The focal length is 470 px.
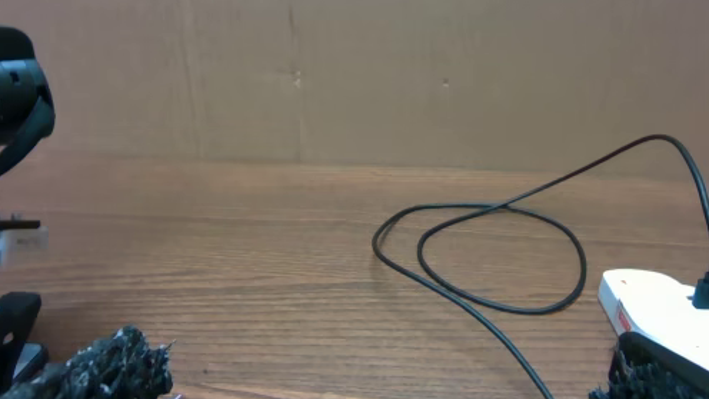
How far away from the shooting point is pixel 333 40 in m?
0.571

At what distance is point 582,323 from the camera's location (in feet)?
1.163

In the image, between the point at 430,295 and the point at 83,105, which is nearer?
the point at 430,295

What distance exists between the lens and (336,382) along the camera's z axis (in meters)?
0.319

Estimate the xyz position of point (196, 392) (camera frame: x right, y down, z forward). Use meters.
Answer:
(-0.103, 0.127, 0.317)

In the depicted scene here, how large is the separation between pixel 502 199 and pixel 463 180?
0.206 feet

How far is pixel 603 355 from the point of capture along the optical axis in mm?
326

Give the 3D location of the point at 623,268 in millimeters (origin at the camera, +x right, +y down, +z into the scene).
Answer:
(250, 64, 414)

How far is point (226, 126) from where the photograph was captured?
64.7cm

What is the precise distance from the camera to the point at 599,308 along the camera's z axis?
0.368 m

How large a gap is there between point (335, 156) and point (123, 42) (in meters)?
0.310

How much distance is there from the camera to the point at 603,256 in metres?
0.432

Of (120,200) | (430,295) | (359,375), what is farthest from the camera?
(120,200)

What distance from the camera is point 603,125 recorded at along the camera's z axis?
22.17 inches

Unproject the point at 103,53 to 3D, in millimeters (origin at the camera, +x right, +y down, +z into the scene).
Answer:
(-329, -193, 626)

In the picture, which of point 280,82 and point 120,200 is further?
point 280,82

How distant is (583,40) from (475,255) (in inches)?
11.69

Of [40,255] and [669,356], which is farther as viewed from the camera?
[40,255]

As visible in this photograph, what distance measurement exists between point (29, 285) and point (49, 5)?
38.4 centimetres

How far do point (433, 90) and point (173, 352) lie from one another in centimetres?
41.0

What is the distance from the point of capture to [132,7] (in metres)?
0.591

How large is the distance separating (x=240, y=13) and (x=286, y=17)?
5.7cm

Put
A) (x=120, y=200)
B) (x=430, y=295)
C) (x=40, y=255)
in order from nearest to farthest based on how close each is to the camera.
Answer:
(x=430, y=295), (x=40, y=255), (x=120, y=200)
